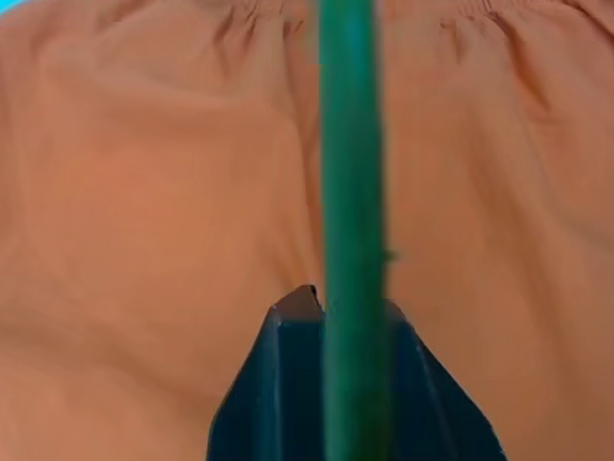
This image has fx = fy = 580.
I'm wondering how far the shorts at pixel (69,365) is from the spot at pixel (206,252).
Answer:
Just about 0.064 meters.
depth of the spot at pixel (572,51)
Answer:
Depth: 0.233 meters.
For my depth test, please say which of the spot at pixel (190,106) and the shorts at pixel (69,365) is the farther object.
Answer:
The spot at pixel (190,106), it's more distant.
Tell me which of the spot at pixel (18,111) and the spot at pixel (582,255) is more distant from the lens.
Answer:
Farther: the spot at pixel (18,111)
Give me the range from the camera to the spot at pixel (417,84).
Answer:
0.233 meters from the camera.
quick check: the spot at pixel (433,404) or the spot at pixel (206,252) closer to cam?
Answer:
The closer one is the spot at pixel (433,404).
